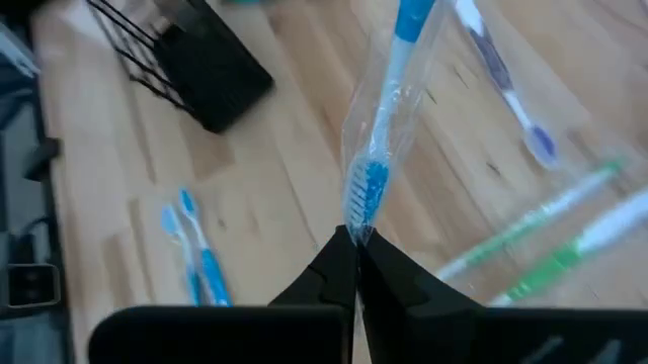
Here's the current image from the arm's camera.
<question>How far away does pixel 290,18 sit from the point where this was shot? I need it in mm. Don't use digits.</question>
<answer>Three hundred thirty-five millimetres.</answer>
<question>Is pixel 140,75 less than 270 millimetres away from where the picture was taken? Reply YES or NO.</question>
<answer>NO.</answer>
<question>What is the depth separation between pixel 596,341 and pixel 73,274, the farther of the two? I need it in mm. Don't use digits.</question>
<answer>Three hundred twelve millimetres.</answer>
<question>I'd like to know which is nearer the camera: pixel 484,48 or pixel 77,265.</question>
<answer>Pixel 484,48.</answer>
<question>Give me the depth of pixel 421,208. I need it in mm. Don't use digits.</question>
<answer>Two hundred forty-nine millimetres.</answer>
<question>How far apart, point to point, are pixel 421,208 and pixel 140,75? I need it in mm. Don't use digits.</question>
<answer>Three hundred fifty-seven millimetres.</answer>
